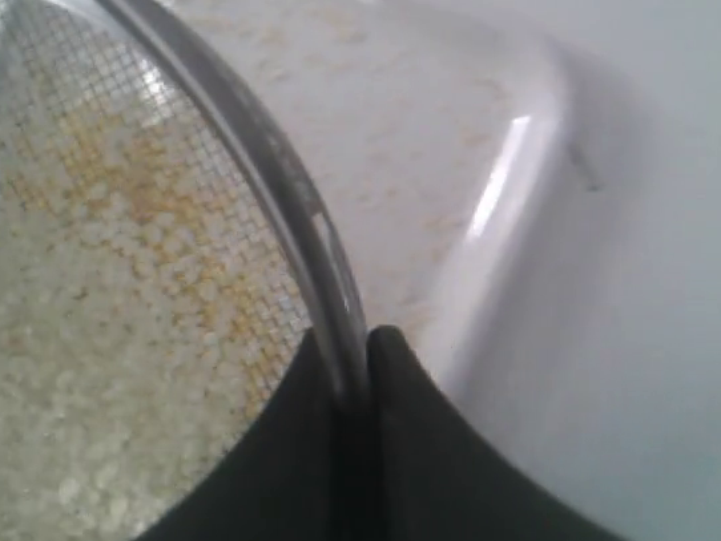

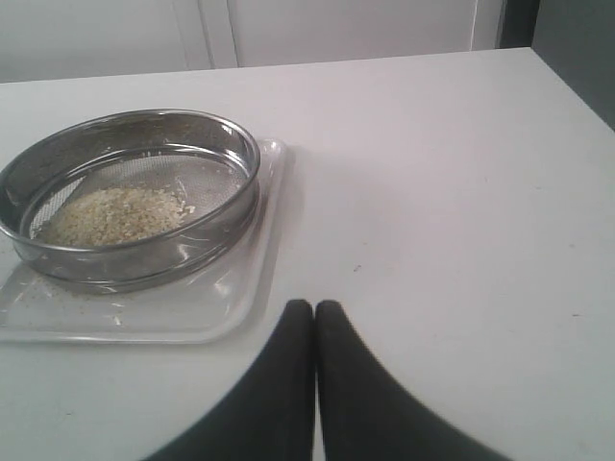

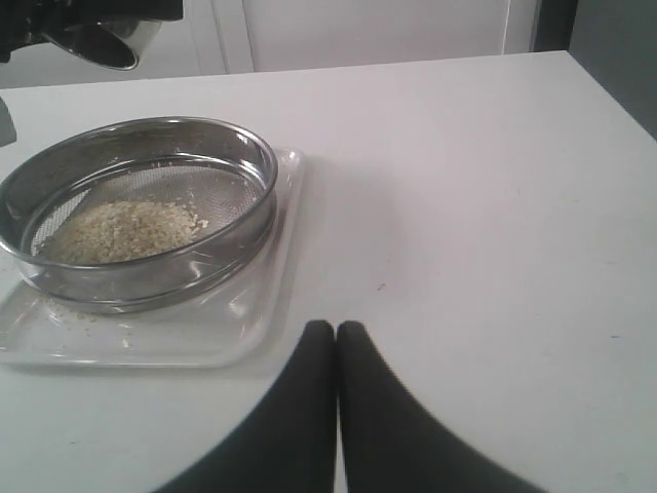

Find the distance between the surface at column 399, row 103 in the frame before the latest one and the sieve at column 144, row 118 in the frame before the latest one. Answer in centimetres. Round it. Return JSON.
{"value_cm": 28}

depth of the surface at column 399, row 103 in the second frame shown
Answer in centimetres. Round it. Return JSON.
{"value_cm": 55}

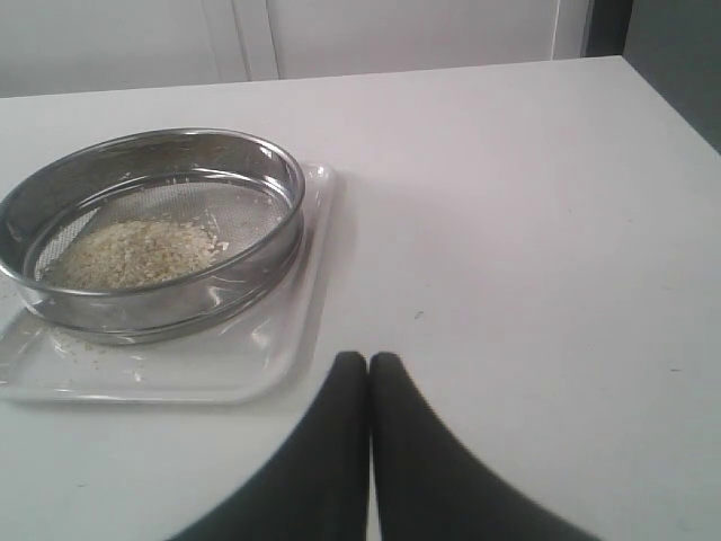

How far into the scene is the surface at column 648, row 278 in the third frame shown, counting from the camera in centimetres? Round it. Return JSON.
{"value_cm": 34}

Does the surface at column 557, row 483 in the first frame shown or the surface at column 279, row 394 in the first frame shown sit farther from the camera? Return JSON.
{"value": "surface at column 557, row 483 in the first frame shown"}

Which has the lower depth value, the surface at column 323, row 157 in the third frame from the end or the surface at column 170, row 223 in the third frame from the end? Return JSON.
{"value": "surface at column 170, row 223 in the third frame from the end"}

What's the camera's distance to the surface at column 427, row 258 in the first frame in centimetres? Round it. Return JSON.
{"value_cm": 22}

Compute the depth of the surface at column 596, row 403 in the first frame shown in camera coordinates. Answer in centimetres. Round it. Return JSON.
{"value_cm": 21}

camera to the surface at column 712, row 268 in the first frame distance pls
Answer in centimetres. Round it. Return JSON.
{"value_cm": 20}

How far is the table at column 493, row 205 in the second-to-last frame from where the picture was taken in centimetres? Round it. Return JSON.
{"value_cm": 41}

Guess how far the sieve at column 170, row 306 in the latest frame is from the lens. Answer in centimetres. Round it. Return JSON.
{"value_cm": 33}

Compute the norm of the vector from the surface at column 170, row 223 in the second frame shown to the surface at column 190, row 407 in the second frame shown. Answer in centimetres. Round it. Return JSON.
{"value_cm": 17}

